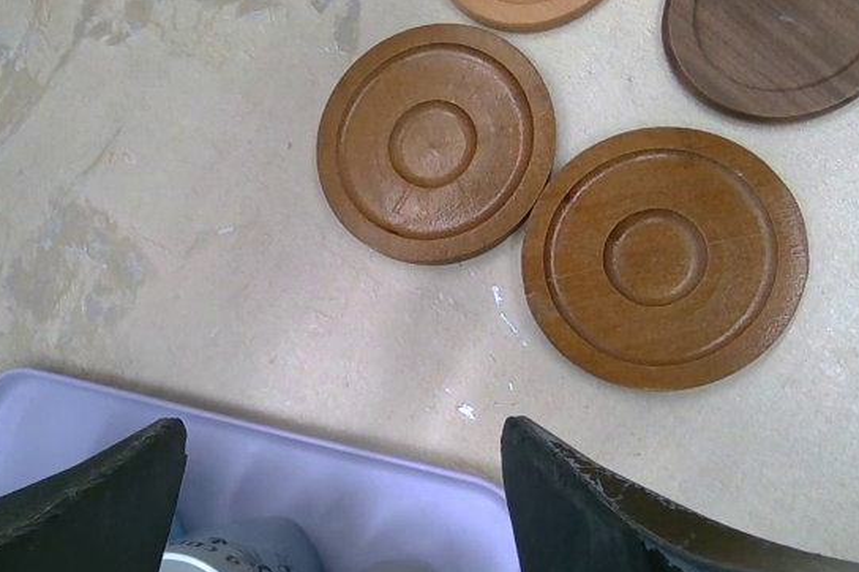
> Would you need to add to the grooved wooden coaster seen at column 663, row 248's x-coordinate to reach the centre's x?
no
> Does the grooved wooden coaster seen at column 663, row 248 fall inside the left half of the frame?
no
